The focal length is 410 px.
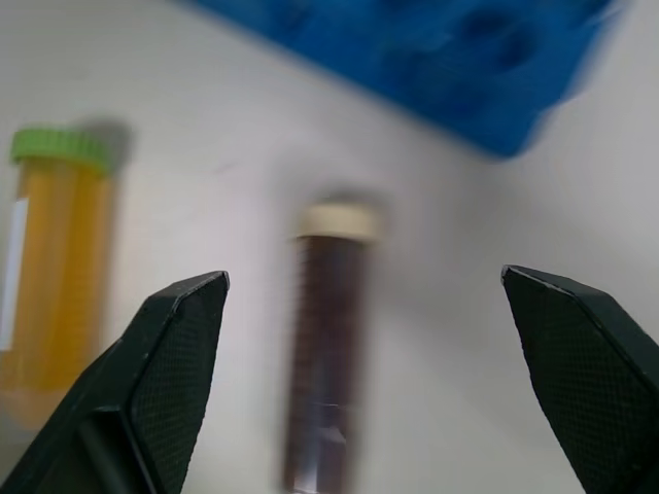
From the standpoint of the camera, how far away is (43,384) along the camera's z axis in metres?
0.155

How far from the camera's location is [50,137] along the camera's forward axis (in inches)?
6.48

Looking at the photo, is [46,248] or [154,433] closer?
[154,433]

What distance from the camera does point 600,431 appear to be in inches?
2.57

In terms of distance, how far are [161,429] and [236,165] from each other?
143 mm

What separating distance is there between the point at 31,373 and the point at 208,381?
4.38 inches

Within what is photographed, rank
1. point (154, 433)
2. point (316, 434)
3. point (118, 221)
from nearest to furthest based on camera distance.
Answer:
point (154, 433), point (316, 434), point (118, 221)

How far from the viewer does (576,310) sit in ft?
0.236

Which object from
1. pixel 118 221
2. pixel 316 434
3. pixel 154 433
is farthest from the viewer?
pixel 118 221

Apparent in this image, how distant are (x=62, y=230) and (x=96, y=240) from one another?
0.014 m

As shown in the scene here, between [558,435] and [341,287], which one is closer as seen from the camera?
[558,435]

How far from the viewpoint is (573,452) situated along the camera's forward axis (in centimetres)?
7.2

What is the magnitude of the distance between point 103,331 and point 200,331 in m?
0.122

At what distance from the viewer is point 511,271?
96 millimetres

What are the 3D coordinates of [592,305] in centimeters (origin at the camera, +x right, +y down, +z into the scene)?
(4.7, 1.0, 7.0)

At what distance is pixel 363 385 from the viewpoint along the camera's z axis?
6.40 inches

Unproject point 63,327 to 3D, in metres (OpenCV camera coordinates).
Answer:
(-0.103, 0.032, 0.159)

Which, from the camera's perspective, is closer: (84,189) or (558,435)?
(558,435)

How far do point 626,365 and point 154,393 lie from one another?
0.236 ft

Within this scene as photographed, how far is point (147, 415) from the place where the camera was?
61mm

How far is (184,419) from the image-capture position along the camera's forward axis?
7.3 cm

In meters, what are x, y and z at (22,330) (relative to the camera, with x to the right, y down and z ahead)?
(-0.114, 0.032, 0.152)
